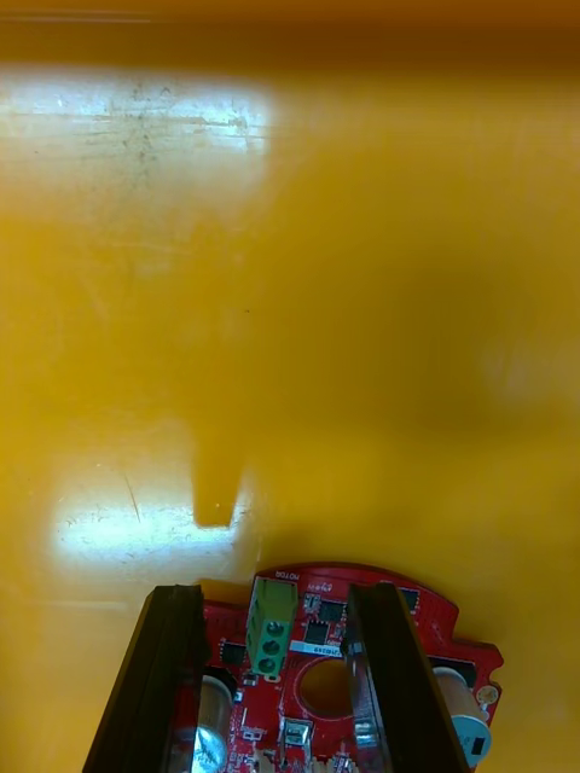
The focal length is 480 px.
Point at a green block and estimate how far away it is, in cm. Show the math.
Location: (273, 616)
Edge pixels: (260, 675), (278, 580)
Apparent span = sqrt((278 - 260)^2 + (675 - 580)^2) = 97 px
Physical span: about 2.3 cm
Depth = focal length * physical span / apparent span = 480 * 2.3 / 97 = 11.4 cm
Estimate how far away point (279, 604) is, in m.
0.115
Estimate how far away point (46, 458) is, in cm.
11.1
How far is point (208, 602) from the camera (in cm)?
12.4
